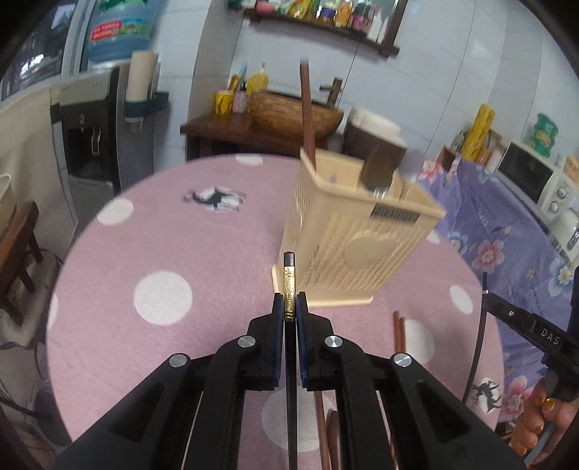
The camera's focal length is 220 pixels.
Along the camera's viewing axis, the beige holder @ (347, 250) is 18.8 centimeters out.
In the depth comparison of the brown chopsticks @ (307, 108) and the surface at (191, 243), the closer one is the brown chopsticks @ (307, 108).
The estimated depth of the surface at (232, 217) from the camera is 33.8 centimeters.
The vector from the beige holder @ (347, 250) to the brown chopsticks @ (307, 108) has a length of 12.6 centimeters.
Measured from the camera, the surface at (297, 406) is 16.4 centimeters away.
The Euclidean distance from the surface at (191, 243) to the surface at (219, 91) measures 91.5 centimeters.
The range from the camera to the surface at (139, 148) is 65.9 centimeters.
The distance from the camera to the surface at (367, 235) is 17.9 centimeters.
